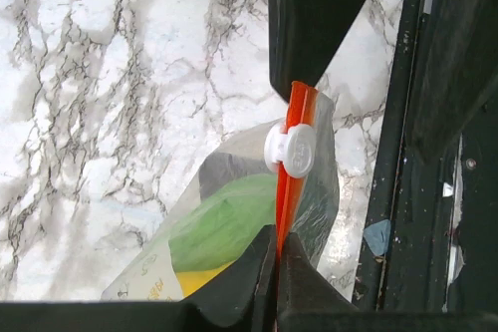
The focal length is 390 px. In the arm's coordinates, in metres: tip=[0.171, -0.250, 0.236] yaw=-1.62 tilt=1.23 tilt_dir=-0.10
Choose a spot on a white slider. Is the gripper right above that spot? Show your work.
White slider: pixel (295, 147)
Going straight down, the gripper lands at: (277, 242)
Offset right in the image ≈ 0.001 m
Offset up in the image ≈ 0.020 m
Image right, in the arm's axes = (cos(yaw), sin(yaw)) = (cos(-1.62), sin(-1.62)) = (-0.049, -0.999)
Image up, in the arm's axes = (-sin(yaw), cos(yaw)) = (0.999, -0.049)
Move = offset right · image right + offset up · image up = 0.001 · (-0.049, -0.999) + 0.020 · (0.999, -0.049) = (0.020, -0.002) m
Target = tip + move = (0.171, -0.250) + (0.020, -0.002) = (0.191, -0.252) m
Length of the move = √(0.020² + (-0.002)²) = 0.02010 m
Lined up (within 0.02 m)? 0.02010 ≥ 0.02, so no
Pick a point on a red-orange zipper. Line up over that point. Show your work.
Red-orange zipper: pixel (295, 109)
Going straight down, the gripper lands at: (277, 242)
Offset right in the image ≈ 0.001 m
Offset up in the image ≈ 0.029 m
Image right, in the arm's axes = (cos(yaw), sin(yaw)) = (cos(-1.62), sin(-1.62)) = (-0.049, -0.999)
Image up, in the arm's axes = (-sin(yaw), cos(yaw)) = (0.999, -0.049)
Move = offset right · image right + offset up · image up = 0.001 · (-0.049, -0.999) + 0.029 · (0.999, -0.049) = (0.029, -0.002) m
Target = tip + move = (0.171, -0.250) + (0.029, -0.002) = (0.200, -0.252) m
Length of the move = √(0.029² + (-0.002)²) = 0.029 m
Lined up already (within 0.02 m)? 0.029 ≥ 0.02, so no
